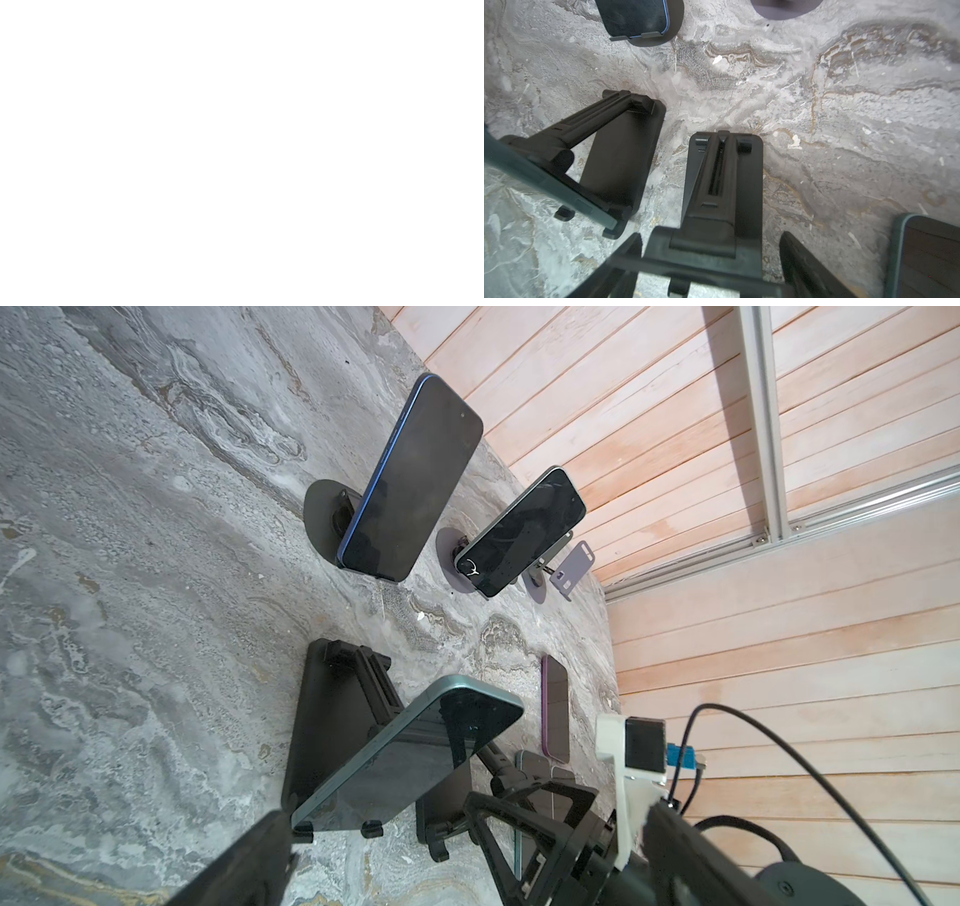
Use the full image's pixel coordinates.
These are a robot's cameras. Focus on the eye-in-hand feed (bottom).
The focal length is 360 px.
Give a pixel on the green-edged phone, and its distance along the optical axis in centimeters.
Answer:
(407, 761), 20.0 centimeters

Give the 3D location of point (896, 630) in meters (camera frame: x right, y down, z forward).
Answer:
(0.709, 0.039, 0.641)

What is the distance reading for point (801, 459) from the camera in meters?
0.655

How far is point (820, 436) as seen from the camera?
62.1cm

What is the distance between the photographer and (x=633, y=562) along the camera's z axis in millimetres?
889

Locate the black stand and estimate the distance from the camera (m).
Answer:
(328, 723), 0.255 m

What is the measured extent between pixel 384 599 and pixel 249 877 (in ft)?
0.901

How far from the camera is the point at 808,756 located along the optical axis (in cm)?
64.2

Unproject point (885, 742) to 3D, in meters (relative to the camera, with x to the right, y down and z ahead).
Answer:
(0.652, 0.206, 0.597)

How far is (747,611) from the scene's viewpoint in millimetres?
779

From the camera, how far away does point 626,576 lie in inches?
36.96

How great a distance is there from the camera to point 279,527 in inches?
10.77

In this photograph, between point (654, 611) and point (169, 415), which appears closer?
point (169, 415)

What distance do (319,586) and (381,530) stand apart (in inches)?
2.62

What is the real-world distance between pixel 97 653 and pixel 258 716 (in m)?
0.085

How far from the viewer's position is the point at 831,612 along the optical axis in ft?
2.293

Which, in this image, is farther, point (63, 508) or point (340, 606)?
point (340, 606)

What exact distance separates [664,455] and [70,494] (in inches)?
29.44

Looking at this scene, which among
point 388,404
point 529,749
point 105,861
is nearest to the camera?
point 105,861
